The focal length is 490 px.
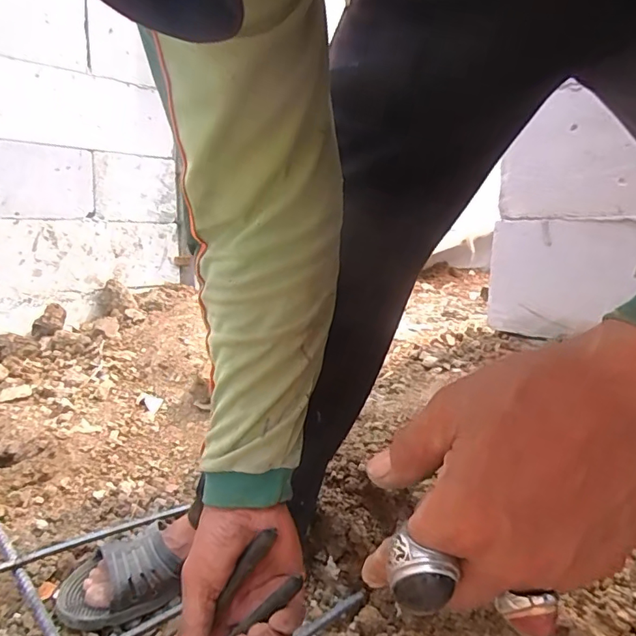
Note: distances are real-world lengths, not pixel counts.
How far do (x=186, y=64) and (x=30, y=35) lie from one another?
4.222 ft

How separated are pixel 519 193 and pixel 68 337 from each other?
3.464 ft

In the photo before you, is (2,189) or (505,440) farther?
(2,189)

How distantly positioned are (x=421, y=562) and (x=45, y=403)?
0.95m

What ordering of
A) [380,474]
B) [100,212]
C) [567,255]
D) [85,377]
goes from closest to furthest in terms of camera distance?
[380,474], [567,255], [85,377], [100,212]

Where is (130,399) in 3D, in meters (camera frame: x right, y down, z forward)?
(-0.382, 0.165, 0.948)

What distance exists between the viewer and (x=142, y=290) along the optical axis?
1.42 m

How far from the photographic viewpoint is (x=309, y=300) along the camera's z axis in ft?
1.23

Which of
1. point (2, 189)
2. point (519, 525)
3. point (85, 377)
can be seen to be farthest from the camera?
point (2, 189)

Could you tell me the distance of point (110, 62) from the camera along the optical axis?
133.5 cm

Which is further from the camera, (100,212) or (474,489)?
(100,212)

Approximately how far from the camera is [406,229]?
481 mm

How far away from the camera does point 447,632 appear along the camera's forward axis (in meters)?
0.55

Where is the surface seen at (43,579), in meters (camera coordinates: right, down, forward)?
(-0.359, 0.340, 0.598)

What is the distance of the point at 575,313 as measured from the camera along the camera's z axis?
82.6 cm

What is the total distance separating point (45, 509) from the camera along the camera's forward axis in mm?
713

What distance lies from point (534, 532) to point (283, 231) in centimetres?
23.7

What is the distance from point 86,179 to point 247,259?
1.20 m

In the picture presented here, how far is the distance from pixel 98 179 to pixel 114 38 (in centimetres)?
39.2

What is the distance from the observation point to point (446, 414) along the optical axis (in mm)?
225

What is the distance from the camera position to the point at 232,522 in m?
0.38

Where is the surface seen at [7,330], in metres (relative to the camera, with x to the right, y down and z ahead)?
(-0.807, 0.033, 1.184)

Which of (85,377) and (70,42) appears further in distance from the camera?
(70,42)
